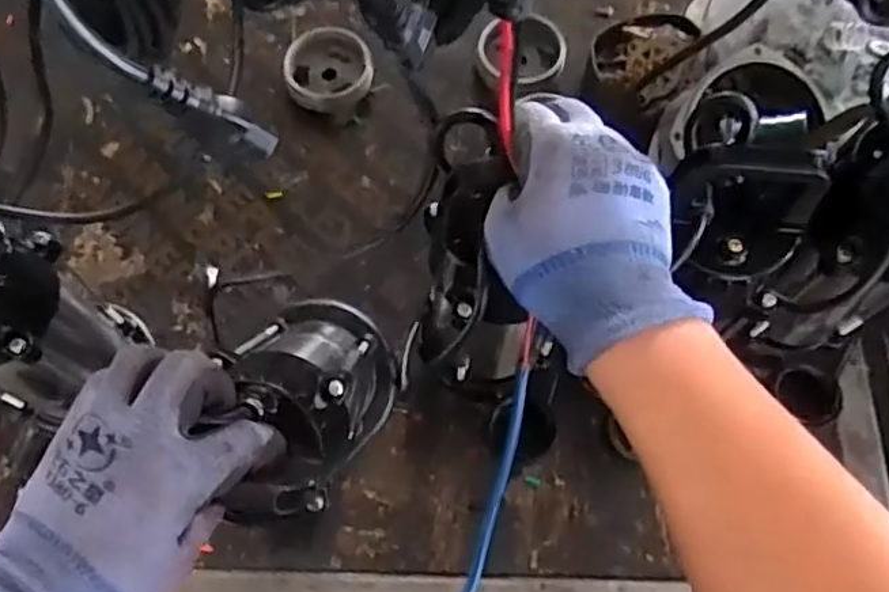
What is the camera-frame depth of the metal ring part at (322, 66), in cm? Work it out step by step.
Opposite edges: (282, 71), (374, 71)
Physical size across the view ≈ 9.6 cm
Size in pixels = 374 - 282 = 92 px
Focal length ≈ 760 px
Distance = focal length · physical size / size in pixels = 760 · 9.6 / 92 = 79.3 cm
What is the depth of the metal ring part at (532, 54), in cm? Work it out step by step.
Opposite edges: (474, 54), (567, 54)
Physical size across the view ≈ 9.7 cm
Size in pixels = 567 - 474 = 93 px
Distance = focal length · physical size / size in pixels = 760 · 9.7 / 93 = 79.3 cm
